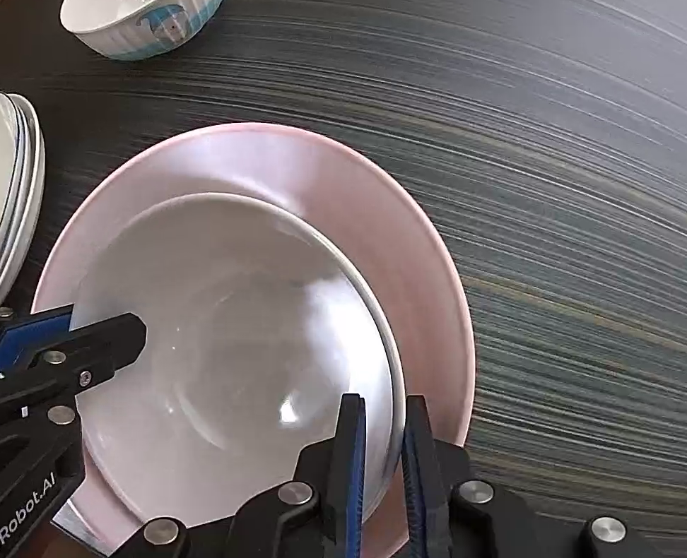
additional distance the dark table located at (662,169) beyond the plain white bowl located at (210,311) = 3.0 cm
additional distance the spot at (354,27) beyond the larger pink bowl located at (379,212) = 9.2 cm
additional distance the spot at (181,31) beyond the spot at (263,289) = 5.8 cm
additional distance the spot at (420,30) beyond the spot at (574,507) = 5.9 cm
